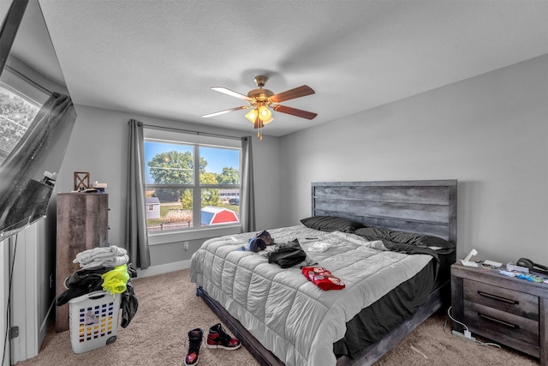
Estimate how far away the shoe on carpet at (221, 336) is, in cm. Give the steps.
Edges: (206, 342), (241, 343)
True span ≈ 28.8 cm
Span in pixels = √((241 - 206)² + (343 - 342)²) = 35 px
Focal length ≈ 240 px
Depth = focal length · true span / span in pixels = 240 · 28.8 / 35 = 197.5 cm
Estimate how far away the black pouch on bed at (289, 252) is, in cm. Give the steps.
Edges: (268, 262), (303, 249)
True span ≈ 32.2 cm
Span in pixels = √((303 - 268)² + (262 - 249)²) = 37 px
Depth = focal length · true span / span in pixels = 240 · 32.2 / 37 = 208.9 cm
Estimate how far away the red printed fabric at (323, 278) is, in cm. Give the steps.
Edges: (305, 266), (339, 290)
True span ≈ 28.3 cm
Span in pixels = √((339 - 305)² + (290 - 266)²) = 42 px
Depth = focal length · true span / span in pixels = 240 · 28.3 / 42 = 161.7 cm
